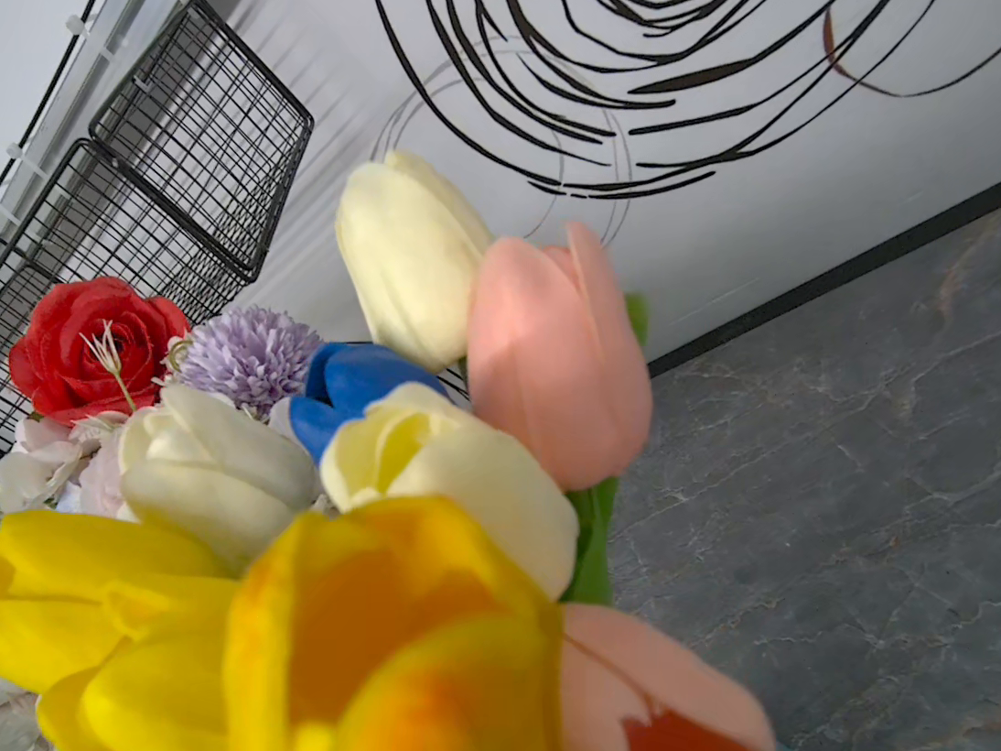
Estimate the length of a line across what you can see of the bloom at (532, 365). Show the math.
Physical size ≈ 2.9 cm
Edge pixels: (470, 380), (637, 342)
Size in pixels = √((637 − 470)² + (380 − 342)²) = 171 px
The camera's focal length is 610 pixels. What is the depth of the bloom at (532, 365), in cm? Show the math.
Depth = focal length × physical size / size in pixels = 610 × 2.9 / 171 = 10.3 cm
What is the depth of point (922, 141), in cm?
39.1
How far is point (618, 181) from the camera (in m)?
0.438
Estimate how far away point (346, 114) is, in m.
0.427
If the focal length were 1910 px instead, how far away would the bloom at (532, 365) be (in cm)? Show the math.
Depth = focal length × physical size / size in pixels = 1910 × 2.9 / 171 = 32.4 cm
